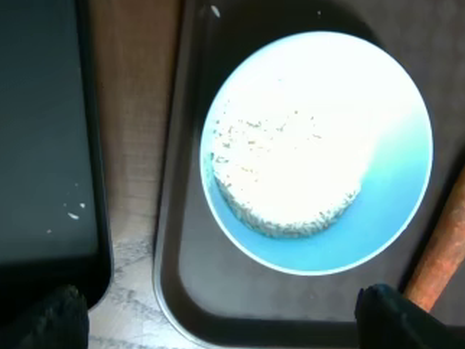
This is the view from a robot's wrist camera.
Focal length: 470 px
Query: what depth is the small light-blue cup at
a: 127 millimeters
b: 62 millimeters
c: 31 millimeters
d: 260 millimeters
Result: d
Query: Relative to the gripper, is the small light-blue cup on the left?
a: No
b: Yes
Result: a
